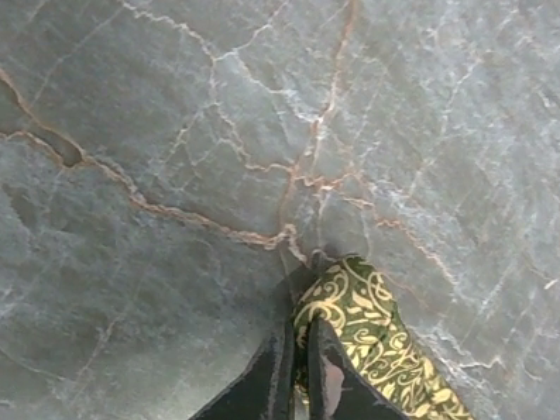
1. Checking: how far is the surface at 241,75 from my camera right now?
It's about 14.4 cm away.
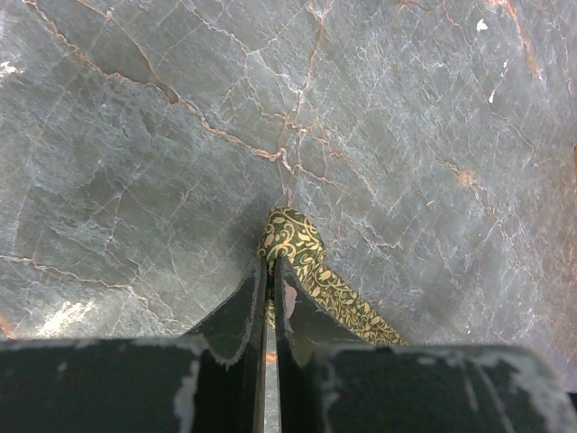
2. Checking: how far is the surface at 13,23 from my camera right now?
It's about 12.0 cm away.
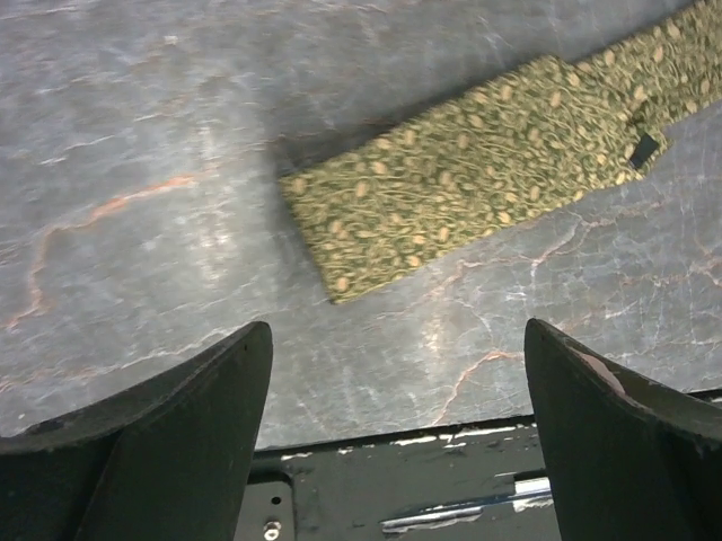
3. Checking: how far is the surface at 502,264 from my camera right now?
It's about 28.8 cm away.
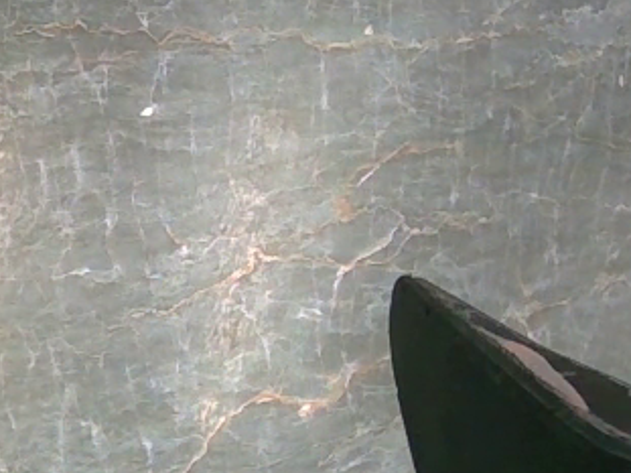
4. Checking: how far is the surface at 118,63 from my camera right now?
It's about 30.8 cm away.
